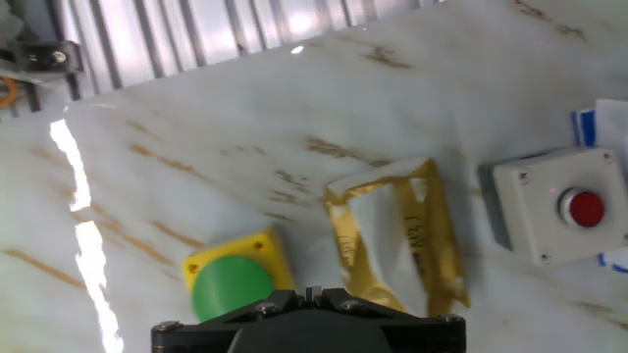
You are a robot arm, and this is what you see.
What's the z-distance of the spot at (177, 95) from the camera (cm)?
About 40.3 cm.
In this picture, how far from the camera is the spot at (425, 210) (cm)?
About 34.1 cm.
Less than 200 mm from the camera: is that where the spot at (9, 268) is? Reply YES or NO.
NO.
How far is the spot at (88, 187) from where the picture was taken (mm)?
About 408 mm.
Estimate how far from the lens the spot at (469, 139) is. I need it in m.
About 0.397 m.
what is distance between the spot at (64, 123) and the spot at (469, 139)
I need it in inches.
About 14.5 in.
